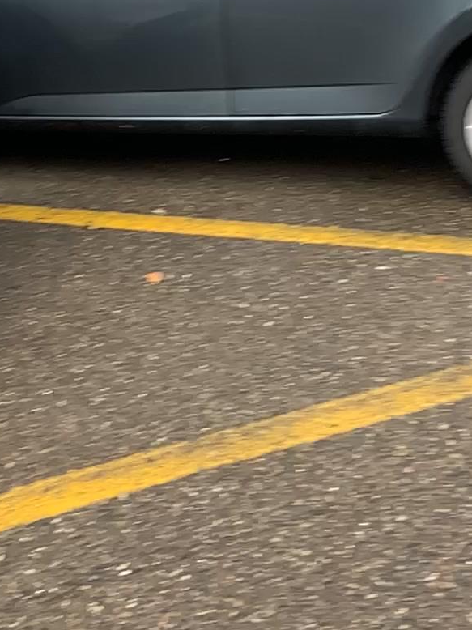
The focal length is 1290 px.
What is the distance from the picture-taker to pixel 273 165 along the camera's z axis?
15.9 feet

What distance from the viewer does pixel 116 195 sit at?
4653 mm

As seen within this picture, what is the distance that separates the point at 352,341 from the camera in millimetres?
3566

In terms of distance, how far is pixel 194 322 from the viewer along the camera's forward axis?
3.70 meters

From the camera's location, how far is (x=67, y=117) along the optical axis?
4.79m

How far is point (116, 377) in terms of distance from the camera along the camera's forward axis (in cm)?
342

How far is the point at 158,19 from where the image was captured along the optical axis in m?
4.47

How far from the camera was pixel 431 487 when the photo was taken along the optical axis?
2.89 metres

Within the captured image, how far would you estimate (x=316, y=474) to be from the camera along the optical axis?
2.96 m
